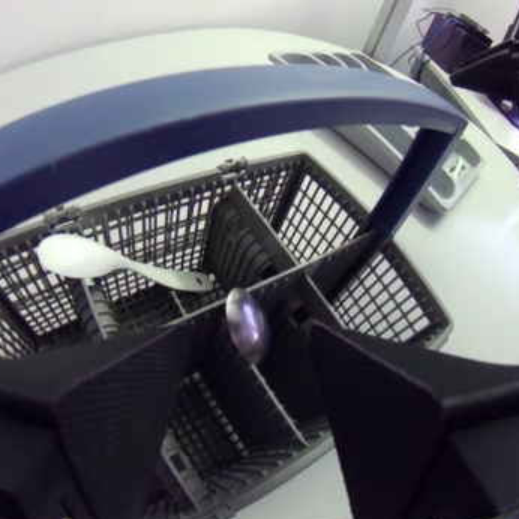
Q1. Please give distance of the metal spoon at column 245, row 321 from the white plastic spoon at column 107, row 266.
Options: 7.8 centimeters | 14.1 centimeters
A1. 7.8 centimeters

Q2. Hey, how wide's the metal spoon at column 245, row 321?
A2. 1.7 centimeters

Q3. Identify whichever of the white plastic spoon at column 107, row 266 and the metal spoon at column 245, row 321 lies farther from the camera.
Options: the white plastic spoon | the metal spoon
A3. the white plastic spoon

